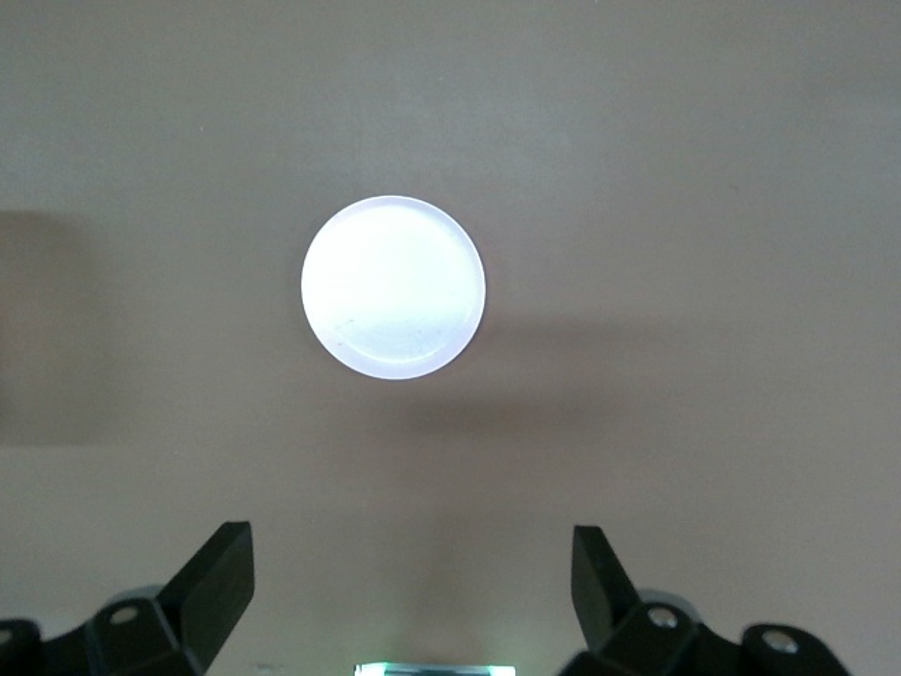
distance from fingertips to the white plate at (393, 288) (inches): 16.4
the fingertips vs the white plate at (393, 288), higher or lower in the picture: lower
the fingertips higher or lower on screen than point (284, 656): higher
